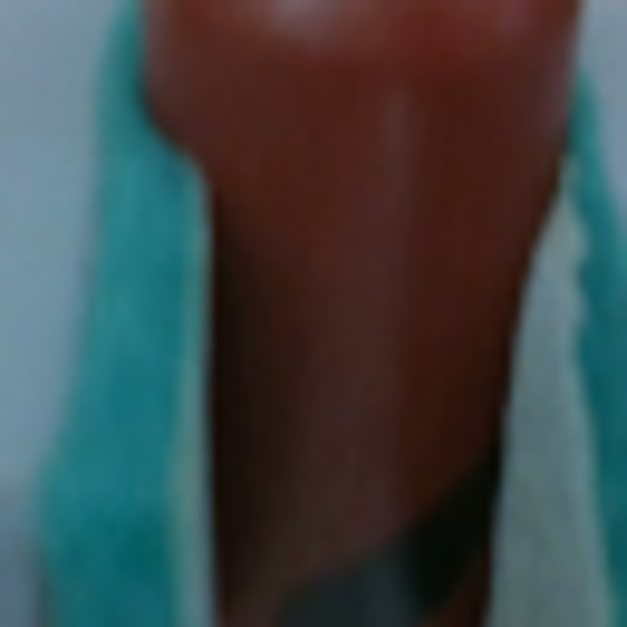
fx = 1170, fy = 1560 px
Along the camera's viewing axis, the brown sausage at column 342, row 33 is 5.8 cm out.
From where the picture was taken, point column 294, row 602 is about 7.2 cm away.
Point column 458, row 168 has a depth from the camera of 6.1 cm.
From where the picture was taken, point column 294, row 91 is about 5.9 cm away.
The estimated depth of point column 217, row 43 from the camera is 6.0 cm.
